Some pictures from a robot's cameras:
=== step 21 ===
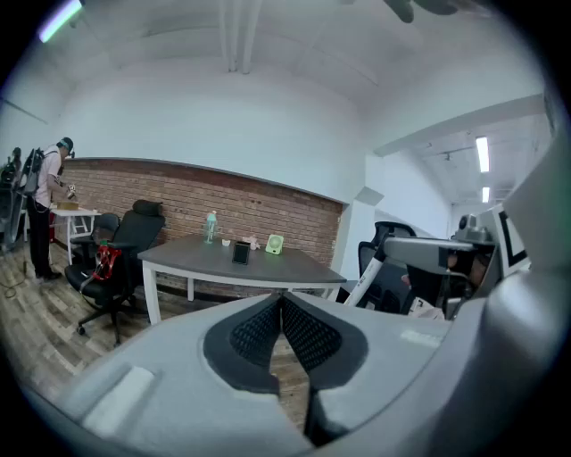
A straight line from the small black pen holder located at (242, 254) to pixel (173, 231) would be 3.4ft long.
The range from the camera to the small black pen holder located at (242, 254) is 2.5ft.
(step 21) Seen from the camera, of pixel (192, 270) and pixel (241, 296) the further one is pixel (241, 296).
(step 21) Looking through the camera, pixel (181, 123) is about 3.3ft away.
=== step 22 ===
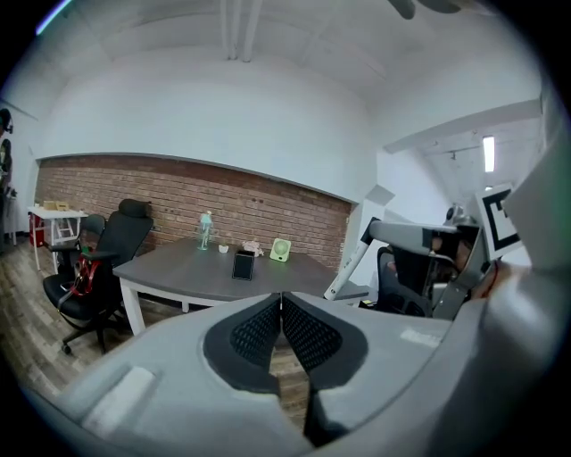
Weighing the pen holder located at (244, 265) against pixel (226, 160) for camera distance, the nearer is the pen holder located at (244, 265).
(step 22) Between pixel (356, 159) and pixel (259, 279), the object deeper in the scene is pixel (356, 159).
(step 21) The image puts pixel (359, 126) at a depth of 5.3ft.
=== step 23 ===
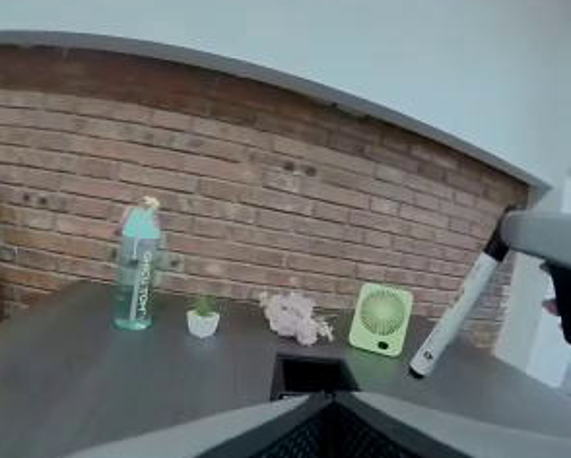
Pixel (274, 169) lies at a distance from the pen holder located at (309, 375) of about 2.3ft.
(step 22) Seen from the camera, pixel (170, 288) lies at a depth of 1.2ft.
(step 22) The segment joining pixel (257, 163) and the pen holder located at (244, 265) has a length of 2.9ft.
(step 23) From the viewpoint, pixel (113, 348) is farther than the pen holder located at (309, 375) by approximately 0.5ft.
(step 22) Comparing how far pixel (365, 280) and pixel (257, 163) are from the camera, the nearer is pixel (257, 163).
